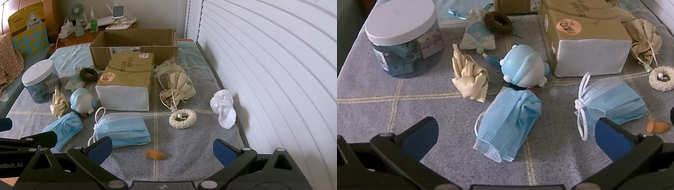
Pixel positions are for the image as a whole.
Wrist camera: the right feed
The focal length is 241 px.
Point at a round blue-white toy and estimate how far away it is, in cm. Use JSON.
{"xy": [525, 68], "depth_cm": 25.7}
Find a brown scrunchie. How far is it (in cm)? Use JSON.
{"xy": [498, 23], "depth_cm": 36.1}
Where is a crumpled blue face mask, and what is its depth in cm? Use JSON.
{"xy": [508, 122], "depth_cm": 21.3}
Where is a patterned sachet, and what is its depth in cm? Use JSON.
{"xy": [476, 37], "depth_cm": 32.4}
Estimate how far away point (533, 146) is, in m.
0.230
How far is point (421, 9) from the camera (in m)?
0.283
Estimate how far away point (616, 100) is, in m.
0.232
